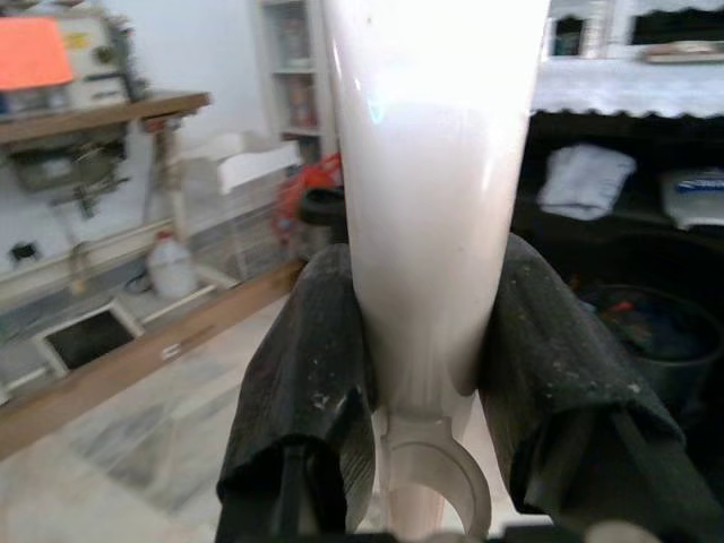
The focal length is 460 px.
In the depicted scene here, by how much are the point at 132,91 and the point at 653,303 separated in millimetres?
1384

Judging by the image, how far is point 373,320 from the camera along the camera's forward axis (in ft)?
0.219

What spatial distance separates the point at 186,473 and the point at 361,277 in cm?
110.5

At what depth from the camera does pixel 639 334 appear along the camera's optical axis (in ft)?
2.961

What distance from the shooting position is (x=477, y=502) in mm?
73

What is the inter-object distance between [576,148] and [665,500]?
1.144m

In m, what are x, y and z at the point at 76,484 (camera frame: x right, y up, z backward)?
(-0.621, -0.471, -0.988)

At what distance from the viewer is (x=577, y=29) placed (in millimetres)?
1120

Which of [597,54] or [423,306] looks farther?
[597,54]

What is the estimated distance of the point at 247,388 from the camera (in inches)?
2.56

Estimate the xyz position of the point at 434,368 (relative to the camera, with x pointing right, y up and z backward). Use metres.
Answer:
(0.011, -0.015, -0.070)

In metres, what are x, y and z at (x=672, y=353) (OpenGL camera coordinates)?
(0.590, -0.167, -0.880)

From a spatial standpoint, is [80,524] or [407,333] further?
[80,524]

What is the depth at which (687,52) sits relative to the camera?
0.891 metres

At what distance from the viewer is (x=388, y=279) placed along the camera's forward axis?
6.2cm

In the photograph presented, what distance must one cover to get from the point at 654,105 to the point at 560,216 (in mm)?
281

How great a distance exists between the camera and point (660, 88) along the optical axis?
3.019ft

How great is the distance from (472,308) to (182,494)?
1.084 meters

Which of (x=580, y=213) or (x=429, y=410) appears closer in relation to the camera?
(x=429, y=410)

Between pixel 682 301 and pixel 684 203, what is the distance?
0.205m

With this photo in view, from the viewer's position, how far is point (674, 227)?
93.0cm
